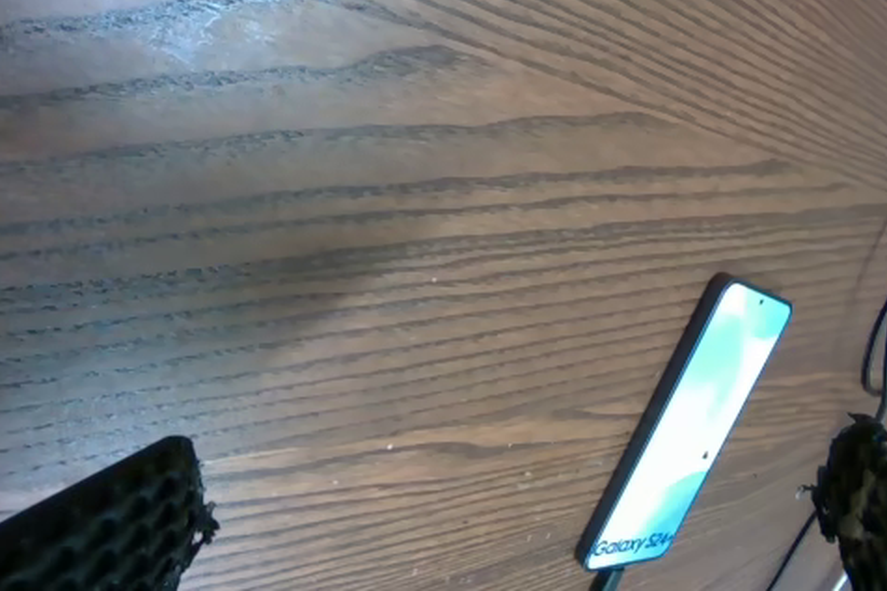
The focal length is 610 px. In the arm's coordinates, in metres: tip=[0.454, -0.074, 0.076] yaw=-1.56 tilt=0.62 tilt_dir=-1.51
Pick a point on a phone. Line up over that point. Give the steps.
Phone: at (740, 317)
Spot straight below the gripper: (309, 278)
Error right in the image ≈ 0.192 m
Error up in the image ≈ -0.072 m
Image right, in the arm's axes = (cos(yaw), sin(yaw)) = (cos(-1.56), sin(-1.56)) = (0.011, -1.000)
Image up, in the arm's axes = (-sin(yaw), cos(yaw)) = (1.000, 0.011)
Move = error right × image right + error up × image up = 0.192 × (0.011, -1.000) + (-0.072) × (1.000, 0.011) = (-0.070, -0.193) m
New position = tip + move = (0.454, -0.074) + (-0.070, -0.193) = (0.384, -0.267) m
Distance to move = √((-0.070)² + (-0.193)²) = 0.205 m
Lined up before the move (within 0.02 m)? 0.205 ≥ 0.02, so no
